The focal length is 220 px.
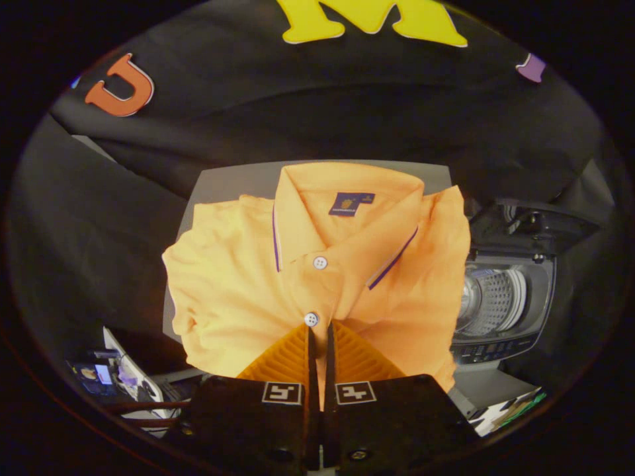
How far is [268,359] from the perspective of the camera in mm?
94

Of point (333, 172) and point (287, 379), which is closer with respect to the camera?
point (287, 379)

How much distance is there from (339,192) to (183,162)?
2.356 feet

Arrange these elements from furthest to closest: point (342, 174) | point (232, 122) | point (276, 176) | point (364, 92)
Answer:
point (232, 122)
point (364, 92)
point (276, 176)
point (342, 174)

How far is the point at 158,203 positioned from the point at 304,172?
2.470 ft

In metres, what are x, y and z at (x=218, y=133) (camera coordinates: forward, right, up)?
(0.531, -0.298, 0.361)

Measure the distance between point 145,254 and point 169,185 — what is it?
13.51 inches

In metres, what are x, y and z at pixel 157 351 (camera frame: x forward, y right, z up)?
(0.553, -0.638, -0.496)

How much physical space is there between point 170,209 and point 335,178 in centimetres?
80.2

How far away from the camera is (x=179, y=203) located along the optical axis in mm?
772

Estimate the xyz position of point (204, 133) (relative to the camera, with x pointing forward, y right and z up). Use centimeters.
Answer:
(52.3, -34.4, 36.6)

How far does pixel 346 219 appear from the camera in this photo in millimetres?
206

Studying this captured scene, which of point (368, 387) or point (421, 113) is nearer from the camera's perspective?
point (368, 387)

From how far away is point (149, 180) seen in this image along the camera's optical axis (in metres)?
0.612

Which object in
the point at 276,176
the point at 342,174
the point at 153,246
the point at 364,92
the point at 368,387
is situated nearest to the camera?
the point at 368,387

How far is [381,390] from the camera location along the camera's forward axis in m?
0.060

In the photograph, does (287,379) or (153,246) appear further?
(153,246)

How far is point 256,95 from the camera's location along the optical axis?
39.5cm

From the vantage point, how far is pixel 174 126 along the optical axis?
461 millimetres

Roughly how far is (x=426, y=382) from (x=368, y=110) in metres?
0.574

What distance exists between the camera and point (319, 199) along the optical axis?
223 mm

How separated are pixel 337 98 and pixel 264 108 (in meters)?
0.183

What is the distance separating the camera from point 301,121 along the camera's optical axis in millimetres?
498
